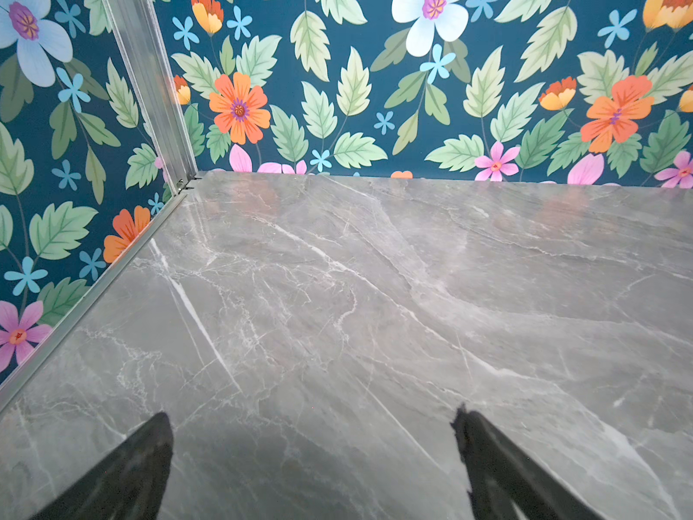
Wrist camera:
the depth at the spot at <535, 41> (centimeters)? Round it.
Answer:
36 centimeters
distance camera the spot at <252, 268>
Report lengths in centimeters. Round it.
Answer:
27 centimeters
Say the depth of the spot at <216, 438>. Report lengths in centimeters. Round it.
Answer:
16 centimeters
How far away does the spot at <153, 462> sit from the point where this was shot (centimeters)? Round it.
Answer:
7 centimeters
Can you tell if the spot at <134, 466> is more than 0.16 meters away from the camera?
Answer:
Nope
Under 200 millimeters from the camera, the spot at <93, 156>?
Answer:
Nope
